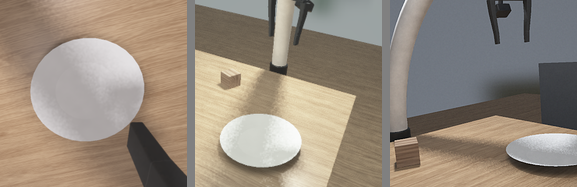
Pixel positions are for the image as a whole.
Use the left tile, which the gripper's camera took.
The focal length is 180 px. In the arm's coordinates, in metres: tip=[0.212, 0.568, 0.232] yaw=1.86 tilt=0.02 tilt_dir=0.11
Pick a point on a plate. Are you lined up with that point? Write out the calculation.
Plate: pixel (87, 89)
Going straight down, the gripper lands at: (67, 46)
Offset right in the picture ≈ 0.040 m
Offset up in the picture ≈ -0.093 m
Picture right, in the arm's axes = (cos(yaw), sin(yaw)) = (cos(1.86), sin(1.86)) = (-0.285, 0.958)
Picture up, in the arm's axes = (-sin(yaw), cos(yaw)) = (-0.958, -0.285)
Move = offset right × picture right + offset up × picture up = 0.040 × (-0.285, 0.958) + (-0.093) × (-0.958, -0.285) = (0.078, 0.065) m
Target = tip + move = (0.212, 0.568) + (0.078, 0.065) = (0.290, 0.633) m
Length of the move = √(0.078² + 0.065²) = 0.102 m
Lined up (within 0.02 m)? 0.102 ≥ 0.02, so no
